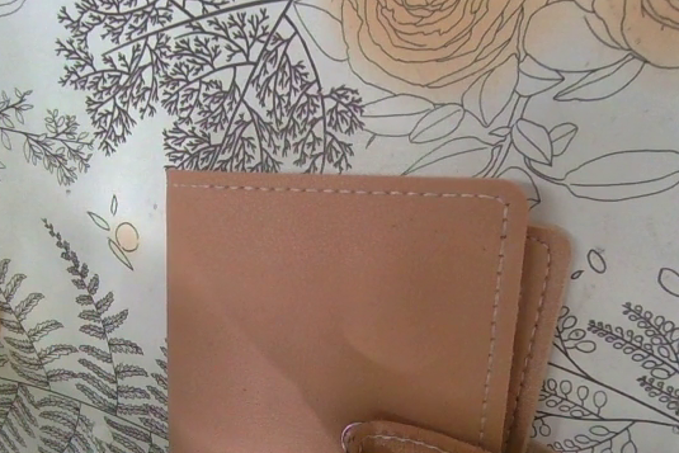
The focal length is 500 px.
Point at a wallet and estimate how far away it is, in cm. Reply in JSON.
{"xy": [355, 316], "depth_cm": 9.6}
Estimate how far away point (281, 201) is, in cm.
9.9
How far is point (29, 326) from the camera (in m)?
0.14
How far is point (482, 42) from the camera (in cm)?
8.8
